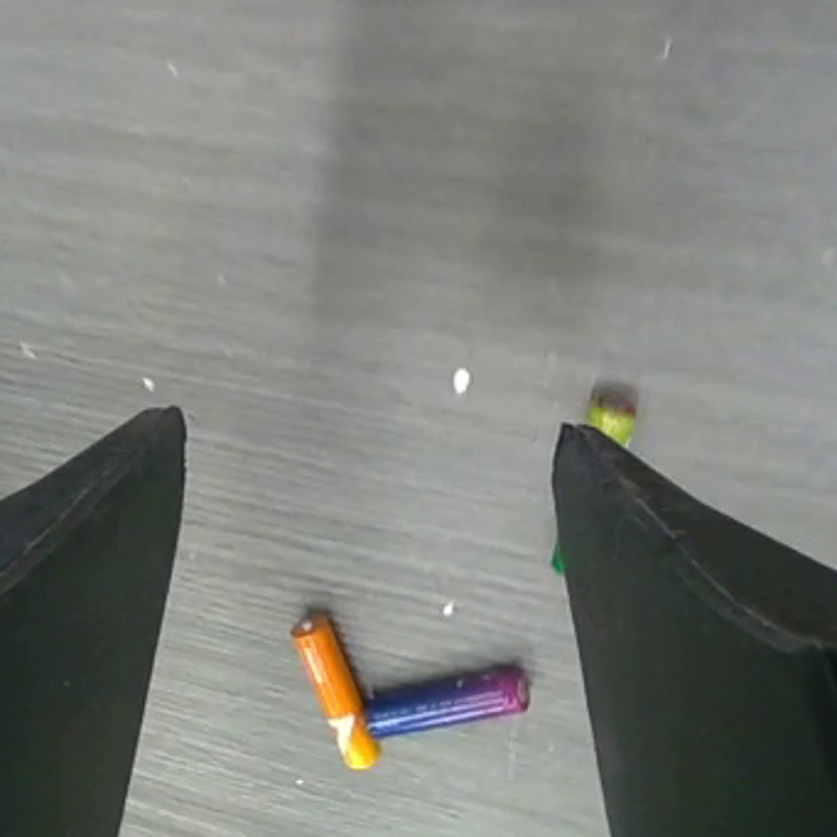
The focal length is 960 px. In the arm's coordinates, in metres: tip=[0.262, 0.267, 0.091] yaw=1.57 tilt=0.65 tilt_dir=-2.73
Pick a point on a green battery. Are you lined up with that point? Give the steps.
Green battery: pixel (612, 403)
Where the gripper would land if lowered vertically: (464, 320)
Error right in the picture ~ 0.033 m
Error up in the picture ~ -0.016 m
Picture right, in the arm's axes = (cos(yaw), sin(yaw)) = (cos(1.57), sin(1.57)) = (0.001, 1.000)
Picture up, in the arm's axes = (-sin(yaw), cos(yaw)) = (-1.000, 0.001)
Move = error right * picture right + error up * picture up = 0.033 * (0.001, 1.000) + (-0.016) * (-1.000, 0.001) = (0.016, 0.033) m
New position = tip + move = (0.262, 0.267) + (0.016, 0.033) = (0.278, 0.300) m
Length of the move = sqrt(0.016**2 + 0.033**2) = 0.037 m
Lined up (within 0.02 m)? 0.037 >= 0.02, so no
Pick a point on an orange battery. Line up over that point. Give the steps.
Orange battery: pixel (317, 646)
Where the gripper would land if lowered vertically: (464, 320)
Error right in the picture ~ -0.034 m
Error up in the picture ~ -0.088 m
Picture right, in the arm's axes = (cos(yaw), sin(yaw)) = (cos(1.57), sin(1.57)) = (0.001, 1.000)
Picture up, in the arm's axes = (-sin(yaw), cos(yaw)) = (-1.000, 0.001)
Move = error right * picture right + error up * picture up = -0.034 * (0.001, 1.000) + (-0.088) * (-1.000, 0.001) = (0.088, -0.034) m
New position = tip + move = (0.262, 0.267) + (0.088, -0.034) = (0.350, 0.233) m
Length of the move = sqrt(0.088**2 + (-0.034)**2) = 0.094 m
Already lined up (within 0.02 m)? 0.094 >= 0.02, so no
